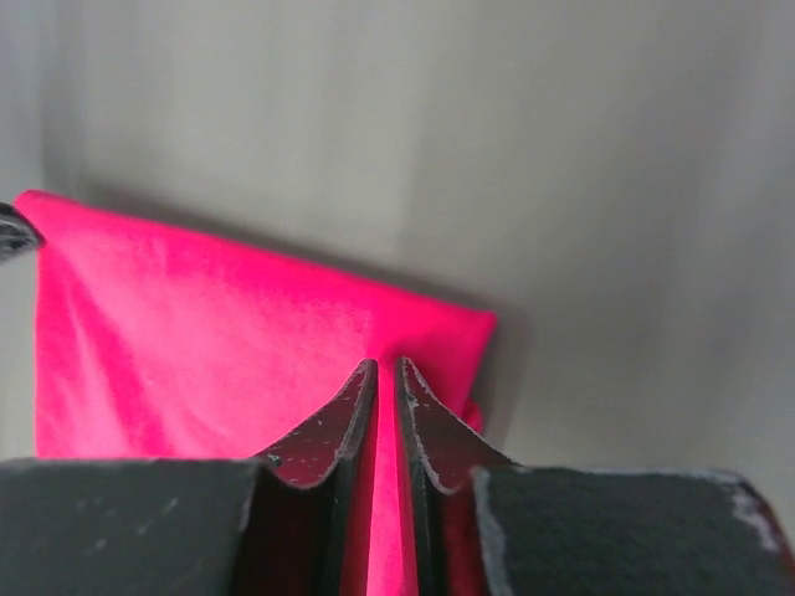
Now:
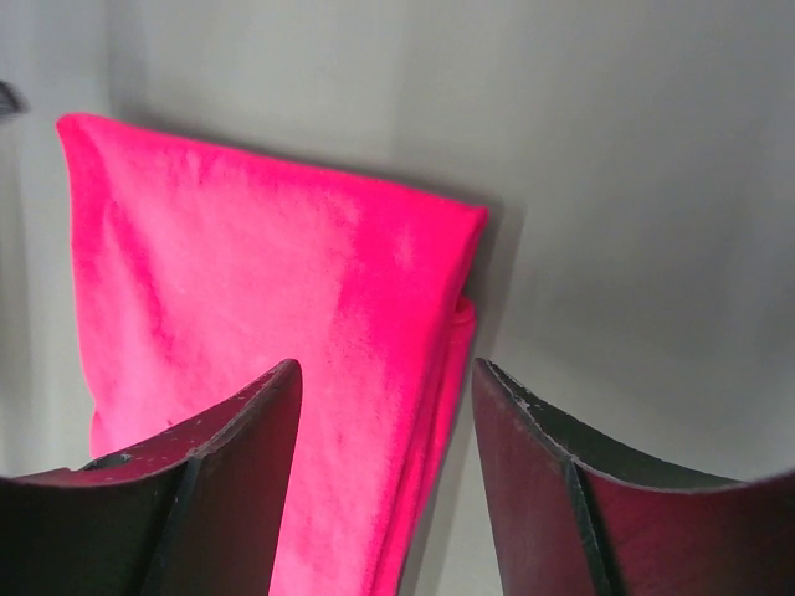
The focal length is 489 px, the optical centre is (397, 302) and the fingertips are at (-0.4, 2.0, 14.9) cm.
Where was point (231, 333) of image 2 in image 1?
[204, 433]
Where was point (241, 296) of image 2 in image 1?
[216, 395]
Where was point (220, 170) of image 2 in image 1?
[191, 259]
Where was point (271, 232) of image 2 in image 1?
[250, 332]
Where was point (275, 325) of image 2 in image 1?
[258, 428]
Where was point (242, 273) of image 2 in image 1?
[217, 372]
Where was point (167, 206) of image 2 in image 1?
[132, 295]
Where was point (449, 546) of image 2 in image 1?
out of view
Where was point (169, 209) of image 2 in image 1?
[135, 298]
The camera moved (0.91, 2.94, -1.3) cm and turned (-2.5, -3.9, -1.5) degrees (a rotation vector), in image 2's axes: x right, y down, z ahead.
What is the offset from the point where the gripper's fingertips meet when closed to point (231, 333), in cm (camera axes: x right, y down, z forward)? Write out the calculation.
Same point in image 1: (204, 433)
Lens distortion: small
With the camera's turn undone = (204, 433) rotated by (2.5, 3.9, 1.5) degrees = (240, 403)
Shift in y = 403 − 333 = 70 px
Pixels from centre = 403 − 302 = 101 px
Depth = (focal length × move down − pixels from centre × move ahead) / shift = (489 × 2.94 − 101 × (-1.3)) / 70 = (1437.66 − (-131.3)) / 70 = 1568.96 / 70 = 22.4 cm
Right of the camera = (x − centre x) × depth / focal length = (231 − 397) × 22.4 / 489 = -7.6 cm
Down from the camera = (y − centre y) × depth / focal length = (333 − 302) × 22.4 / 489 = 1.4 cm
From the fingertips = (right, down, depth) − fingertips = (-7.6, 1.4, 22.4) − (-0.4, 2.0, 14.9) = (-7.2, -0.6, 7.5) cm
Would closing now pinch that exact spot? no
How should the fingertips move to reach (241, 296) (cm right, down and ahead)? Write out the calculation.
Same point in image 1: (216, 395)
Lens distortion: small
With the camera's turn undone = (216, 395) rotated by (2.5, 3.9, 1.5) degrees = (252, 367)
Shift in y = 367 − 296 = 71 px
Pixels from centre = 367 − 302 = 65 px
Depth = (focal length × move down − pixels from centre × move ahead) / shift = (489 × 2.94 − 65 × (-1.3)) / 71 = (1437.66 − (-84.5)) / 71 = 1522.16 / 71 = 21.4 cm
Right of the camera = (x − centre x) × depth / focal length = (241 − 397) × 21.4 / 489 = -6.8 cm
Down from the camera = (y − centre y) × depth / focal length = (296 − 302) × 21.4 / 489 = -0.3 cm
From the fingertips = (right, down, depth) − fingertips = (-6.8, -0.3, 21.4) − (-0.4, 2.0, 14.9) = (-6.4, -2.3, 6.5) cm
Would closing now pinch that exact spot? no
